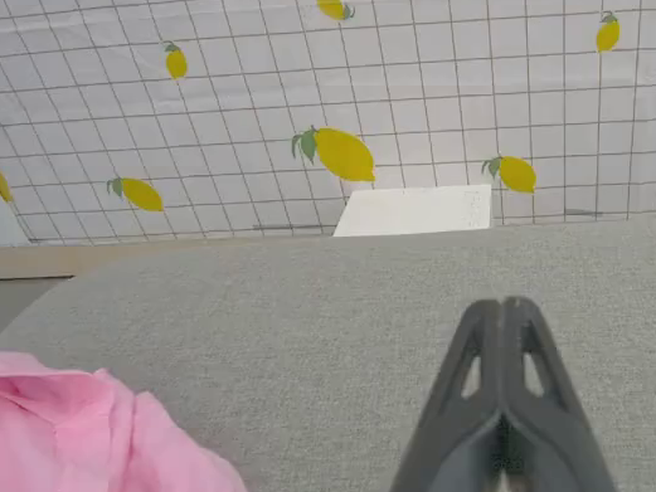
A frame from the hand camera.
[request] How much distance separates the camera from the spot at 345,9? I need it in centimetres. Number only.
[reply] 82.0
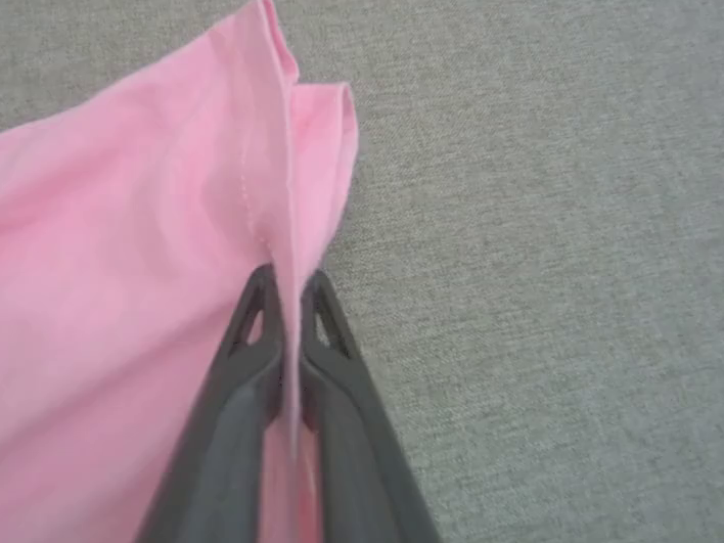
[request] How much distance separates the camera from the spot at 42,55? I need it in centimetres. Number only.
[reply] 14.8
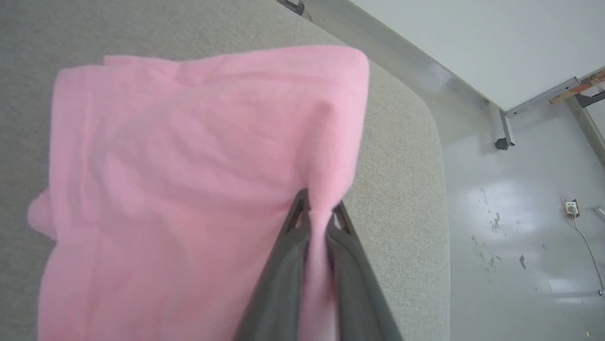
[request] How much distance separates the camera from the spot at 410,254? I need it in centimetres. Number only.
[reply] 25.5
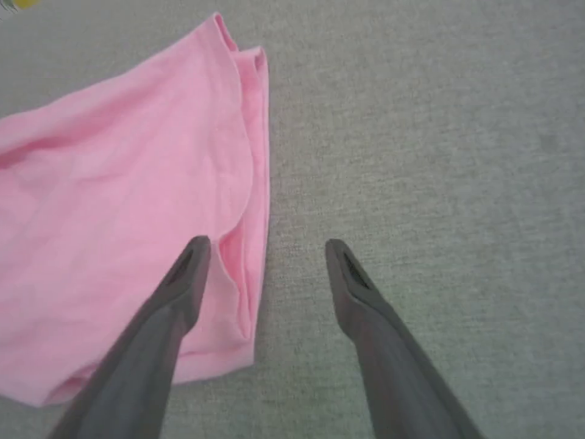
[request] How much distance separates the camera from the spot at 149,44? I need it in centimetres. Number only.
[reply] 19.5
